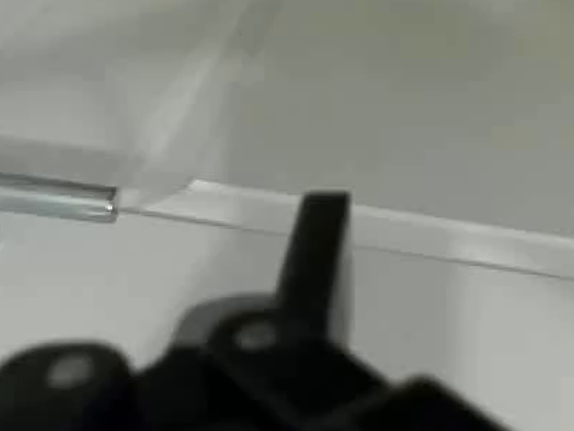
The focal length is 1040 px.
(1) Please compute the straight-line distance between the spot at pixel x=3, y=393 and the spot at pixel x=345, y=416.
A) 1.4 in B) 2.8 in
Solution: A)
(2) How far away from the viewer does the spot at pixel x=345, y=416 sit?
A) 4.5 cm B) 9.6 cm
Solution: B)
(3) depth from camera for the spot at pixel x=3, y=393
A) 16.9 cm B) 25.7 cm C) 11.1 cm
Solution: C)
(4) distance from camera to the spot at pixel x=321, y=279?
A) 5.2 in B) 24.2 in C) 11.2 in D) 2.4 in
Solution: A)
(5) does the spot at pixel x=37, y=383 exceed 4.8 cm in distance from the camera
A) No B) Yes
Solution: B)
